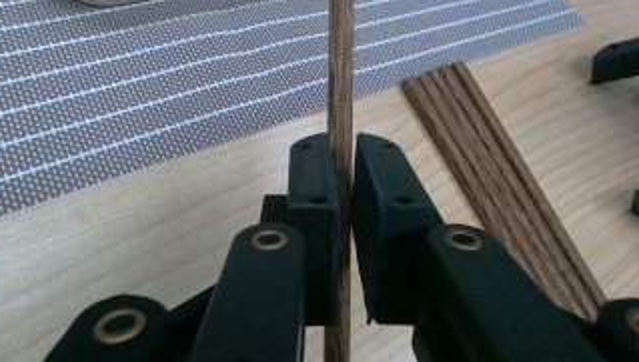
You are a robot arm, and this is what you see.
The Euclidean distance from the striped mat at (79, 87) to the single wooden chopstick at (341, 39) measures 4 inches.
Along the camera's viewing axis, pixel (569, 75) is 10 inches out.
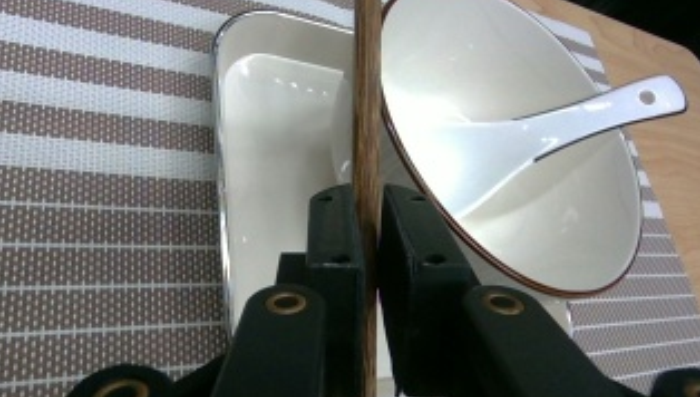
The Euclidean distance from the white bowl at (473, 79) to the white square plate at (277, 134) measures 3 inches.
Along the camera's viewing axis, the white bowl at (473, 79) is 8 inches out.
